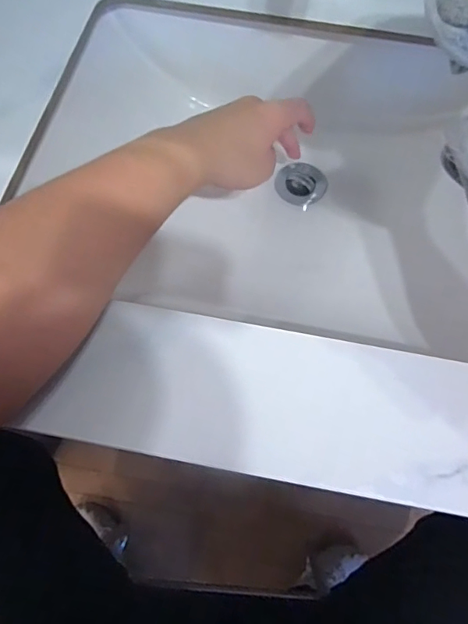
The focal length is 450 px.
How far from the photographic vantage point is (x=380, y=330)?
15.79 inches

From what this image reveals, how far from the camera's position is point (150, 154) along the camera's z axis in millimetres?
327

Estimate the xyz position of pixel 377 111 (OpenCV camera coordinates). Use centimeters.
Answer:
(15.4, -21.6, 46.0)

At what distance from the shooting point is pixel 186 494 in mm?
1017

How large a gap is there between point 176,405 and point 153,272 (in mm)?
152

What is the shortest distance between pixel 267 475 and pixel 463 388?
0.137m

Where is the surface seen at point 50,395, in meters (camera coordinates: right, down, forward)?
(-0.114, 0.051, 0.301)

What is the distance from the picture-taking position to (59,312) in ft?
0.882

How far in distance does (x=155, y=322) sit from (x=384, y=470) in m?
0.173

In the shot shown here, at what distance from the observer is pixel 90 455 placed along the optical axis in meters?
1.127

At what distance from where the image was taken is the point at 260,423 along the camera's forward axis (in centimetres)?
29.5

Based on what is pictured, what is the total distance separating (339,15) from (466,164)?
0.244 metres

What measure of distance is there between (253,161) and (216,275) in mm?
115

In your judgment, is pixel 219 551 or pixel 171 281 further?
pixel 219 551

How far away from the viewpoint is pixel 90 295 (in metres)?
0.286

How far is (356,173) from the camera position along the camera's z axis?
499 millimetres

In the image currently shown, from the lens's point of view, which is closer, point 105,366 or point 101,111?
point 105,366

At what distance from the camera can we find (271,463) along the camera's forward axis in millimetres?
288

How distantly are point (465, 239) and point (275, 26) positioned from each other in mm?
279

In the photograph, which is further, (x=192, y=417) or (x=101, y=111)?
(x=101, y=111)

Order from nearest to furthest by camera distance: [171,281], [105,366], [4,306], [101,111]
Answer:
1. [4,306]
2. [105,366]
3. [171,281]
4. [101,111]

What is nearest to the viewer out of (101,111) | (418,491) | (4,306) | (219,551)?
(4,306)

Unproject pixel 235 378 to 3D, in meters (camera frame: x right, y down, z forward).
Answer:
(0.001, 0.043, 0.303)
